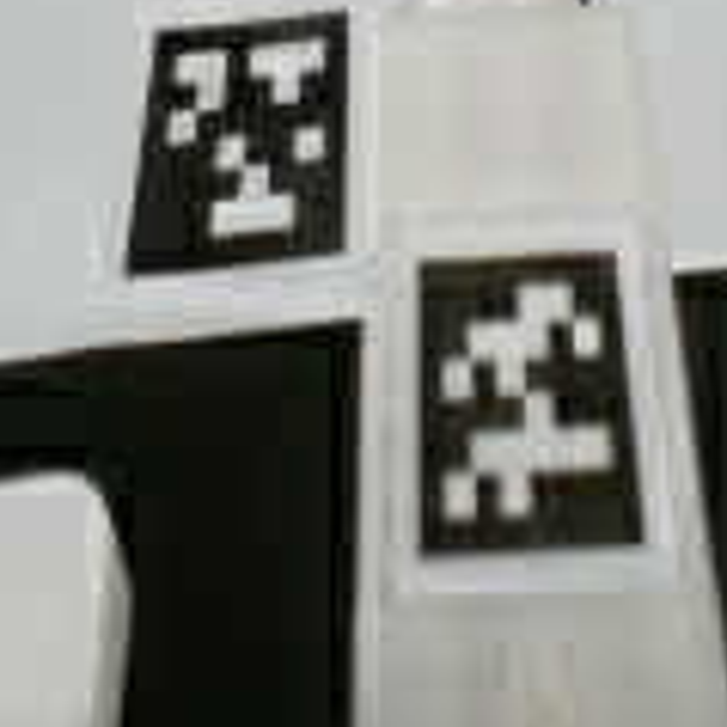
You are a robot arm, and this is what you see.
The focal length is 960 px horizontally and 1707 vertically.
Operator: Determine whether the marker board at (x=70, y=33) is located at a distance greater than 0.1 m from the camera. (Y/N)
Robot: Y.
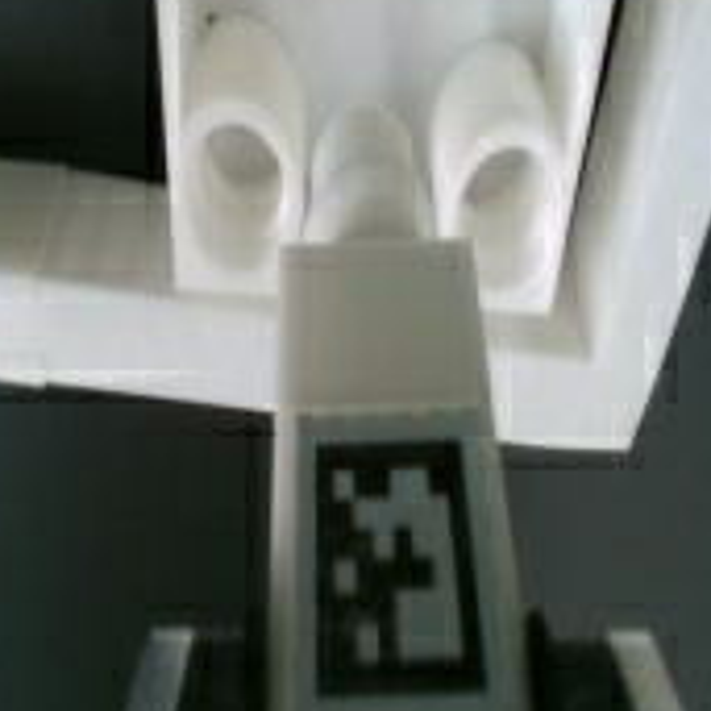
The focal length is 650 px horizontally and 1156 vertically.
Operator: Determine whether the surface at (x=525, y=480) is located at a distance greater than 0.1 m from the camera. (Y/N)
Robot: Y.
